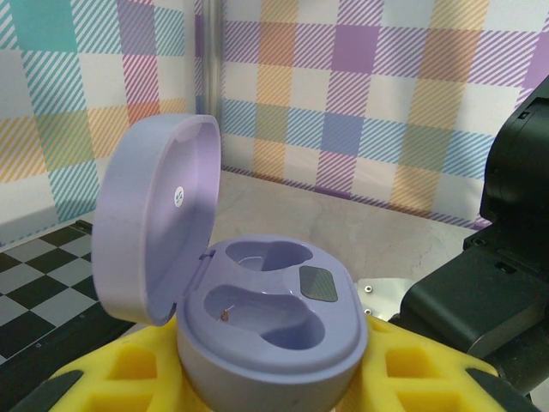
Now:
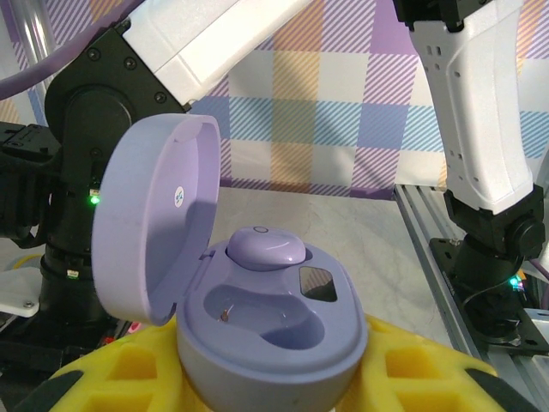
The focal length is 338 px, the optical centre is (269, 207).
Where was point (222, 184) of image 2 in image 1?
[342, 197]
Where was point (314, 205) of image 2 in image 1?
[435, 230]
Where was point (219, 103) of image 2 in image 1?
[353, 122]
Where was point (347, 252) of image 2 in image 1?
hidden
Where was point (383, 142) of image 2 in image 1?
hidden
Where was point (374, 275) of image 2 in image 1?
hidden
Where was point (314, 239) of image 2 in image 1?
[435, 259]
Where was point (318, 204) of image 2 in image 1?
[440, 230]
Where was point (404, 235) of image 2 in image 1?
hidden
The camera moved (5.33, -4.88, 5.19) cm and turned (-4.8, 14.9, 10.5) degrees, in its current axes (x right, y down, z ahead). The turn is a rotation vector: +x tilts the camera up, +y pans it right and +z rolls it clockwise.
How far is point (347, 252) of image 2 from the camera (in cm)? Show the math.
In image 1: hidden, so can't triangulate
Estimated depth ≈ 49.1 cm
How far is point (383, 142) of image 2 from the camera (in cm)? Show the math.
In image 1: hidden, so can't triangulate
Estimated depth ≈ 67.5 cm
